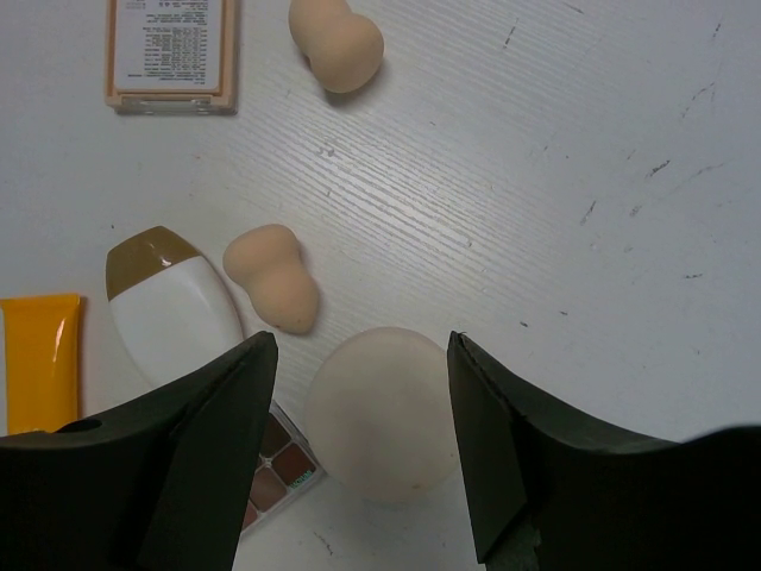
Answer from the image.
Measured sideways from the fingers, the position of the orange tube @ (41, 324) is 18.0 centimetres to the left.
The approach-axis offset between the TCP and the orange tube @ (41, 324) is 6.3 centimetres.
From the fingertips, the distance to the square compact @ (289, 469) comes to 13.5 centimetres.
